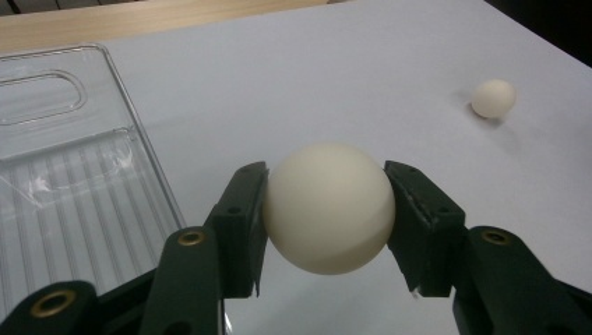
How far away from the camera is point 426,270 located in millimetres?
66

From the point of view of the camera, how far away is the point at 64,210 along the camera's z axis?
19.6cm

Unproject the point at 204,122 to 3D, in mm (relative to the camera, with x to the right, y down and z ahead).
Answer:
(-78, -39, 258)

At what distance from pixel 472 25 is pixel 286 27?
0.294 meters

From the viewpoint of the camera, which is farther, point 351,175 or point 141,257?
point 141,257

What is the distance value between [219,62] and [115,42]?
102mm

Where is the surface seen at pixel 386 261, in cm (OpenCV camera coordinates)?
(6.3, 6.6, 21.4)

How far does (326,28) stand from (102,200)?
308 millimetres

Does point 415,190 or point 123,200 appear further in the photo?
point 123,200

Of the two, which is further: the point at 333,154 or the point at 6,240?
the point at 6,240

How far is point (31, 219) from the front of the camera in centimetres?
18.9

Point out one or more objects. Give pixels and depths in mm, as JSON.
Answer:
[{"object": "bin", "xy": [63, 182], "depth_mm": 206}, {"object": "white ball", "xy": [328, 207], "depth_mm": 69}]

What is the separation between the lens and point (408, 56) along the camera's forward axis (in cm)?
37.2

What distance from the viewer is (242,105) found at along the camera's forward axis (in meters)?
0.276

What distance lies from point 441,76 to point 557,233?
0.662ft

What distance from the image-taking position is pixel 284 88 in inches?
11.77

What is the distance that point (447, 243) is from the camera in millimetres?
64

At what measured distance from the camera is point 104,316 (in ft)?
0.202
